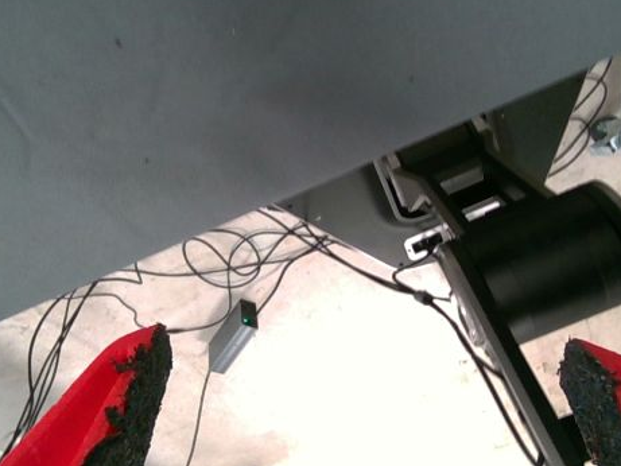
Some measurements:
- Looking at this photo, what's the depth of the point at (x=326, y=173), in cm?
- Roughly 21.8 cm.
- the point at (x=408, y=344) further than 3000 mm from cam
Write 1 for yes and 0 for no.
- 0
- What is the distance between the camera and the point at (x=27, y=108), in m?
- It's roughly 0.183 m from the lens.
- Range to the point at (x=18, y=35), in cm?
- It's 16.9 cm away.
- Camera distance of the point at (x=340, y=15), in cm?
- Roughly 18.0 cm.
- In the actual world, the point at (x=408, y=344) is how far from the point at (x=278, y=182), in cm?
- It's about 151.0 cm.
